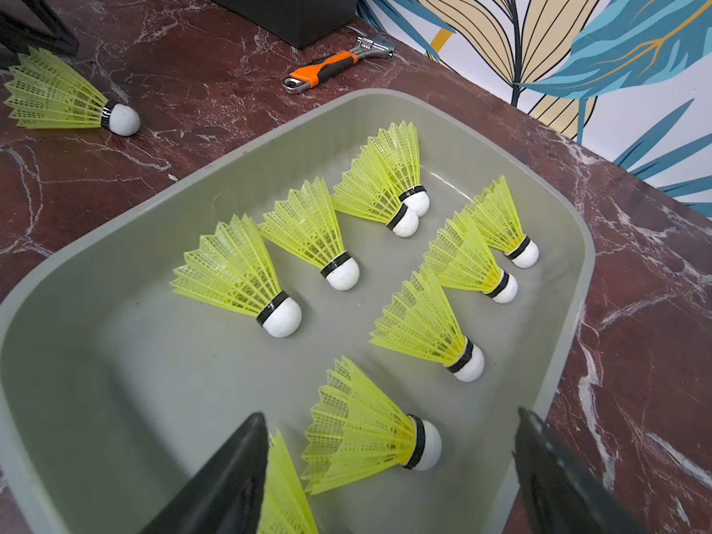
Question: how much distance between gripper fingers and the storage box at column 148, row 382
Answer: ~19.4 cm

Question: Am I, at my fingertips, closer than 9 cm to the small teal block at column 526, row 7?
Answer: The camera can't see the small teal block from here.

